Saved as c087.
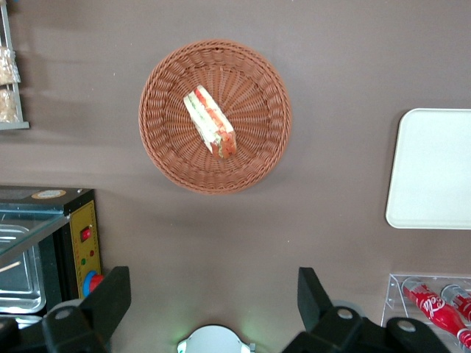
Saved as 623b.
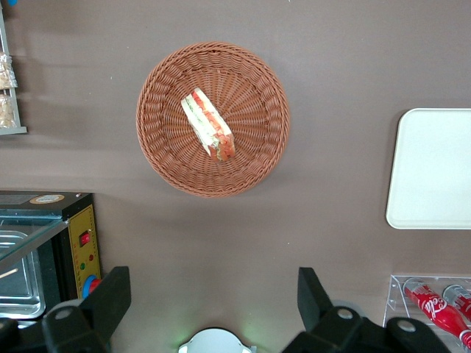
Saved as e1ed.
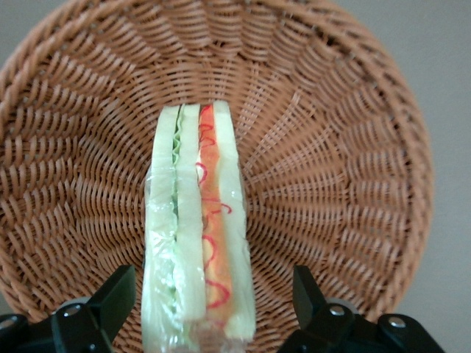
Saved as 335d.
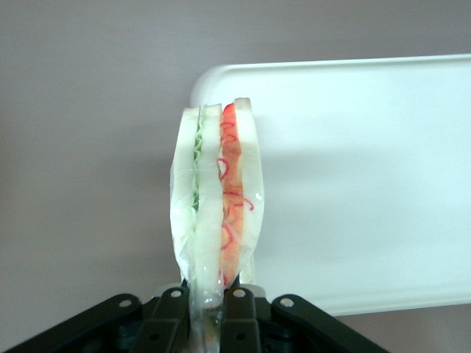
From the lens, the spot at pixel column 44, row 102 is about 10.1 in away.
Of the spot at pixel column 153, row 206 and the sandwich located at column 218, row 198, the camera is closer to the sandwich located at column 218, row 198.
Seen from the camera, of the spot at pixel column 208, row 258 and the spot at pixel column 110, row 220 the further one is the spot at pixel column 110, row 220.
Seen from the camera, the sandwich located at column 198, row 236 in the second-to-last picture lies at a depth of 5.3 in.
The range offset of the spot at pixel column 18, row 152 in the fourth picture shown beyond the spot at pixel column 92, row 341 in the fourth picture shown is 6.8 in.
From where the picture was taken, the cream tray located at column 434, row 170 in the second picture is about 24.2 in away.
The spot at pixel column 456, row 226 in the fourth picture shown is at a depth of 12.2 in.
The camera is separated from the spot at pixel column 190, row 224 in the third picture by 5.5 in.
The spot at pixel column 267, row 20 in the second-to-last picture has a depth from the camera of 6.8 in.
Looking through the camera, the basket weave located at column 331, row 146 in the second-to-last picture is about 8.6 in away.
